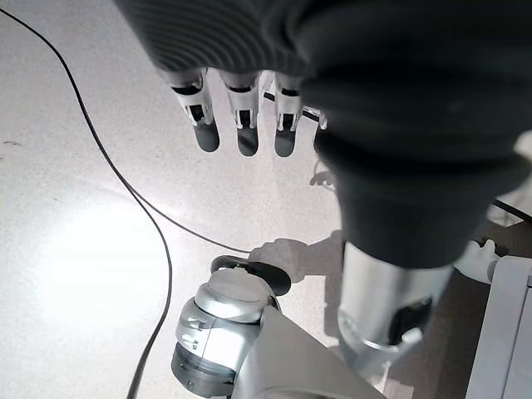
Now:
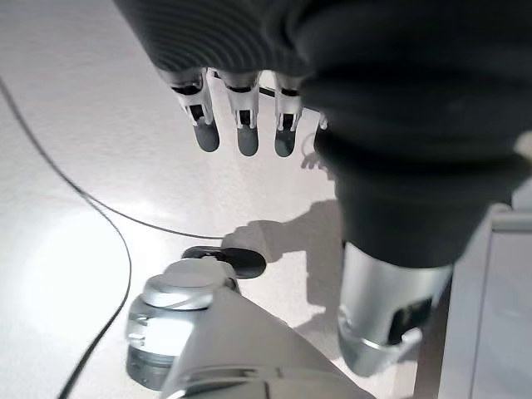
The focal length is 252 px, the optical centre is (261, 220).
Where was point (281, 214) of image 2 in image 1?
[307, 236]
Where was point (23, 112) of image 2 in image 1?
[91, 110]
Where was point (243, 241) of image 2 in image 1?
[270, 257]
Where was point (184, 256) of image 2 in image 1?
[216, 264]
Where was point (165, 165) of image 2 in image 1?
[210, 174]
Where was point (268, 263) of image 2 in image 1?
[293, 282]
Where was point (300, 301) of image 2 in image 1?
[319, 327]
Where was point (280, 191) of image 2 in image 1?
[313, 214]
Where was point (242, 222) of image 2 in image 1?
[271, 238]
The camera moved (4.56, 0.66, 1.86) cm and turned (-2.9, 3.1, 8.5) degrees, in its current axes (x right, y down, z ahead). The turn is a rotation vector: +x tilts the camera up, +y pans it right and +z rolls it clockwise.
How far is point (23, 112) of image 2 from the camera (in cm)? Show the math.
In image 1: (91, 110)
Lens distortion: small
Corrected for the turn = (91, 110) rotated by (2.9, -3.1, -8.5) degrees = (50, 119)
Parallax in x = 50 − 23 = 27 px
Pixels from centre = 50 − 261 = -211 px
Depth = (focal length × move right − pixels from centre × move ahead) ÷ parallax = (252 × 4.56 − (-211) × 1.86) ÷ 27 = (1149.12 − (-392.46)) ÷ 27 = 1541.58 ÷ 27 = 57.1 cm
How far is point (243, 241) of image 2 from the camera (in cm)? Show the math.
In image 1: (270, 257)
Lens distortion: small
Corrected for the turn = (270, 257) rotated by (2.9, -3.1, -8.5) degrees = (261, 243)
Parallax in x = 261 − 243 = 18 px
Pixels from centre = 261 − 261 = 0 px
Depth = (focal length × move right − pixels from centre × move ahead) ÷ parallax = (252 × 4.56 − 0 × 1.86) ÷ 18 = (1149.12 − 0) ÷ 18 = 1149.12 ÷ 18 = 63.8 cm
